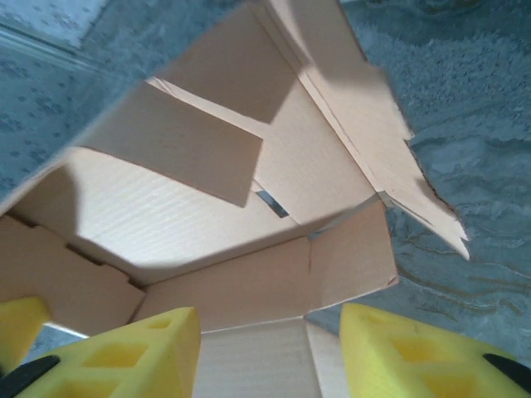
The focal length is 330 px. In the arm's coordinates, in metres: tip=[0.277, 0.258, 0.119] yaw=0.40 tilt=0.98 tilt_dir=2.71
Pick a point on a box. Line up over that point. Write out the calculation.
Box: at (229, 192)
Spot straight below the gripper: (413, 297)
Error right in the picture ~ -0.003 m
Error up in the picture ~ 0.036 m
Picture right, in the arm's axes = (cos(yaw), sin(yaw)) = (cos(0.40), sin(0.40)) = (0.921, 0.389)
Picture up, in the arm's axes = (-sin(yaw), cos(yaw)) = (-0.389, 0.921)
Move = error right * picture right + error up * picture up = -0.003 * (0.921, 0.389) + 0.036 * (-0.389, 0.921) = (-0.017, 0.032) m
Target = tip + move = (0.277, 0.258) + (-0.017, 0.032) = (0.260, 0.290) m
Length of the move = sqrt((-0.017)**2 + 0.032**2) = 0.036 m
Lined up before moving (within 0.02 m)? 0.036 >= 0.02, so no
